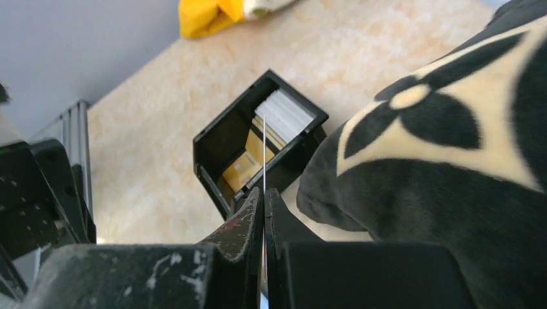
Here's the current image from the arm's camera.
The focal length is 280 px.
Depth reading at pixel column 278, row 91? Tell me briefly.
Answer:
Approximately 0.378 metres.
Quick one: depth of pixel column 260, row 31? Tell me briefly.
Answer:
About 0.537 metres.
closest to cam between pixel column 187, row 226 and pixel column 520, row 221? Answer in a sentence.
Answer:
Pixel column 520, row 221 is the nearer one.
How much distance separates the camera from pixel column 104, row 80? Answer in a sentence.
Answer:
The depth is 0.694 metres.
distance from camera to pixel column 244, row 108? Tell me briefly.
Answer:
Around 0.380 metres.
